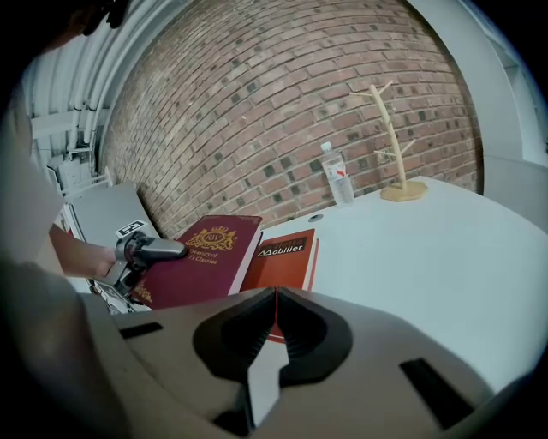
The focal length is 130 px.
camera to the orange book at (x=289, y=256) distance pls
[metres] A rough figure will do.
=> 0.26 meters.
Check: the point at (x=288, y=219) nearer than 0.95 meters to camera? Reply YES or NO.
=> YES.
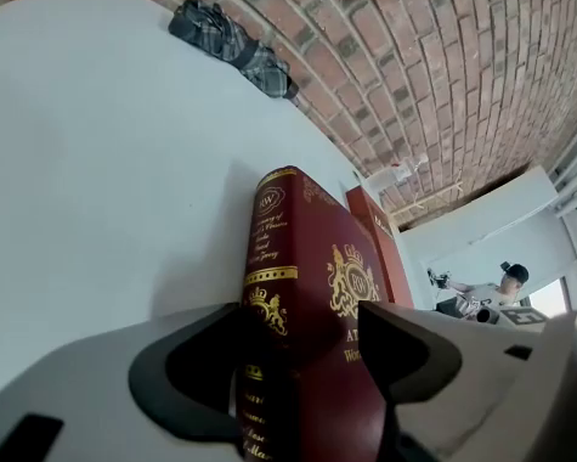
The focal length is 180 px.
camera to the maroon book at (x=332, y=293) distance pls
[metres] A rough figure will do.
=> 0.11 meters.
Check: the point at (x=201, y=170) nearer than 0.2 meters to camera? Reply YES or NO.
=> YES.
